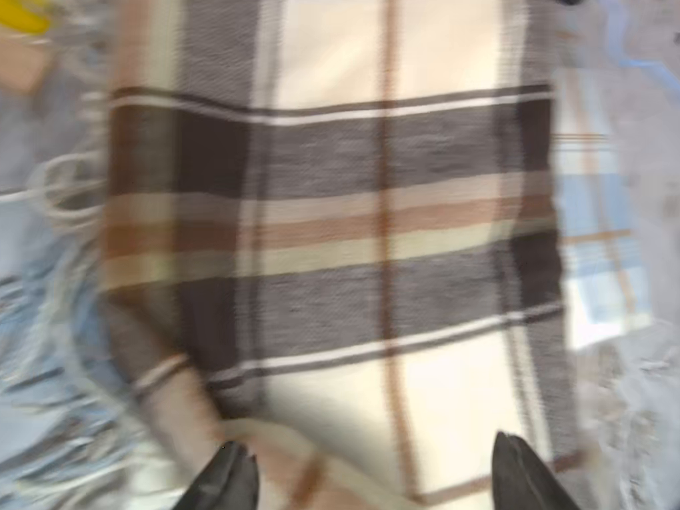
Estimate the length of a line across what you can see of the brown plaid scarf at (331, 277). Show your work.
Actual span ≈ 25.0 cm
Edges: (104, 294), (559, 261)
Span in the image = sqrt((559 - 104)^2 + (294 - 261)^2) = 456 px
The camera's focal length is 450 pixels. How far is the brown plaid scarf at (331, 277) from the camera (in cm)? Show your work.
Depth = focal length * actual span / span in the image = 450 * 25.0 / 456 = 24.7 cm
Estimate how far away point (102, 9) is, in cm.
25.8
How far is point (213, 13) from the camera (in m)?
0.264
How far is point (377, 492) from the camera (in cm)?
21.6
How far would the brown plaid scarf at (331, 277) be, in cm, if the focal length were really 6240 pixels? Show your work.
Depth = focal length * actual span / span in the image = 6240 * 25.0 / 456 = 342.1 cm
